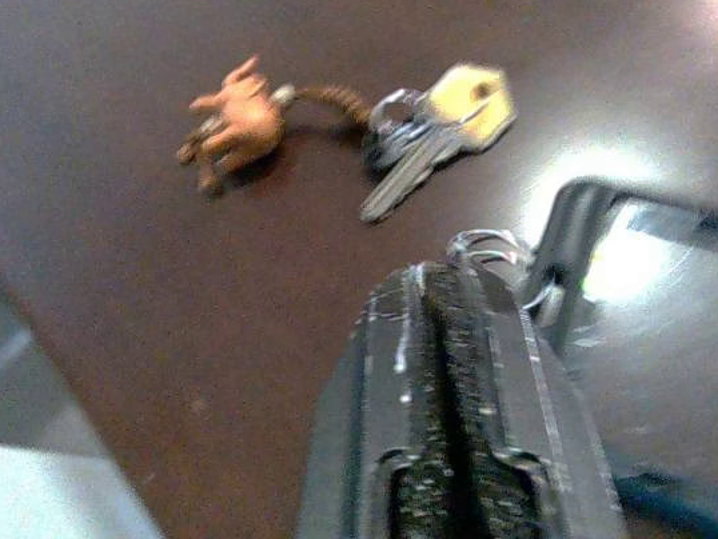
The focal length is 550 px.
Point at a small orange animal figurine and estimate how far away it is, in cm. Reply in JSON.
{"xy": [242, 131], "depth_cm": 15.8}
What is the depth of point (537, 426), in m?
0.06
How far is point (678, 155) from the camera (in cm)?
13.8
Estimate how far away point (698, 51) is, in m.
0.15
